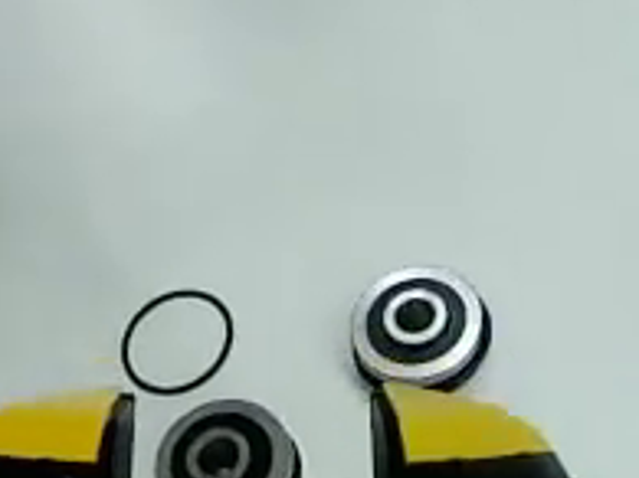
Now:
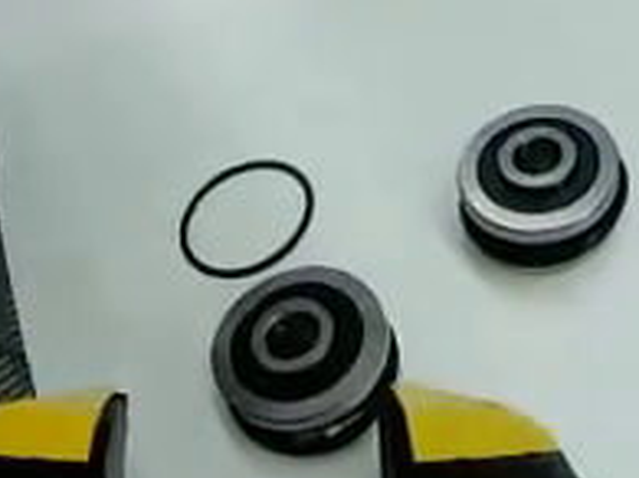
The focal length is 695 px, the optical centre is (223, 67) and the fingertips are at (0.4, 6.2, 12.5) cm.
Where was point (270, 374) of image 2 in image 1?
out of view
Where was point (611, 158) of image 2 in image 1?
[477, 317]
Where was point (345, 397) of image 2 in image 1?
out of view
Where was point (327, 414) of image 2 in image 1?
out of view
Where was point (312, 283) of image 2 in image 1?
[232, 413]
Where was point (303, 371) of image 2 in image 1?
out of view
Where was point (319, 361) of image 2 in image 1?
out of view
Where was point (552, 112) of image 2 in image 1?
[431, 275]
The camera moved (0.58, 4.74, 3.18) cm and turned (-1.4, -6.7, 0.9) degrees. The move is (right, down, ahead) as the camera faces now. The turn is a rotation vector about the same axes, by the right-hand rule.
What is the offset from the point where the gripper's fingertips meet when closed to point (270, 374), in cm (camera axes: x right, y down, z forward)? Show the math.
Match in image 1: out of view, so can't triangulate
Depth by eye: about 14.0 cm
Right of the camera: about 1.0 cm
Down from the camera: about 6.7 cm
Offset = (right, down, depth) - fingertips = (1.0, 6.7, 14.0) - (0.4, 6.2, 12.5) = (0.6, 0.5, 1.5) cm
Is that point where the fingertips would close? maybe
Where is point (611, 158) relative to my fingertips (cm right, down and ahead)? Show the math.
Match in image 1: (477, 317)
Lens distortion: too large to triangulate
Depth by eye: about 14.6 cm
Right of the camera: about 9.2 cm
Down from the camera: about 2.2 cm
Offset = (right, down, depth) - fingertips = (9.2, 2.2, 14.6) - (0.4, 6.2, 12.5) = (8.8, -4.0, 2.1) cm
Is that point where the fingertips would close? no
